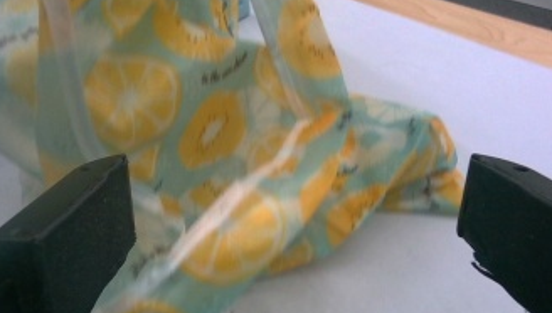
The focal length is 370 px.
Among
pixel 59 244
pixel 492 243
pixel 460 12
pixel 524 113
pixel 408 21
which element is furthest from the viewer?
pixel 460 12

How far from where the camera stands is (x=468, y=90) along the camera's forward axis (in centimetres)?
32.7

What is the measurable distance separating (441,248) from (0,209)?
1.120ft

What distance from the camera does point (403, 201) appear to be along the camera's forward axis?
0.257m

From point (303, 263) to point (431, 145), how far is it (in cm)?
11.2

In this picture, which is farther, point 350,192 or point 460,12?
point 460,12

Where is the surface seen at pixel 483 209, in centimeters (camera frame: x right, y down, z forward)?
(4.9, 1.2, 8.8)

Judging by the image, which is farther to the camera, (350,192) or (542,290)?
(350,192)

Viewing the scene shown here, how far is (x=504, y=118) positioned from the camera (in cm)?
30.3

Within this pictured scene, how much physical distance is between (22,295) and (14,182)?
321mm

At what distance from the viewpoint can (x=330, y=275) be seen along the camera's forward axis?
0.231 metres

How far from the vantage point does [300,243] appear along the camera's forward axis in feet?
0.746

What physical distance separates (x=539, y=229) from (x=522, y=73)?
1.062 ft

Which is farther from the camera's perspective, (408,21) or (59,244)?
(408,21)

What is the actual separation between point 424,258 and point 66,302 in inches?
8.51

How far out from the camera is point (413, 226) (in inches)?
9.78

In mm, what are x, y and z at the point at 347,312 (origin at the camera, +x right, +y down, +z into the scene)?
(41, 90, 215)

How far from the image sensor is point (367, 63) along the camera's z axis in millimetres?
370

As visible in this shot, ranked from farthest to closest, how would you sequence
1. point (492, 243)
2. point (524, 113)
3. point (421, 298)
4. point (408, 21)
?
point (408, 21)
point (524, 113)
point (421, 298)
point (492, 243)

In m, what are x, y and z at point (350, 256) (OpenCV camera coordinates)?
(0.048, 0.064, 0.238)

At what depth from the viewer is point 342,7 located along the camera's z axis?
1.513 feet

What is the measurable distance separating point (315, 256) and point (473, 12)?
39.4 cm

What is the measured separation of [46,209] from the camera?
6.6 cm
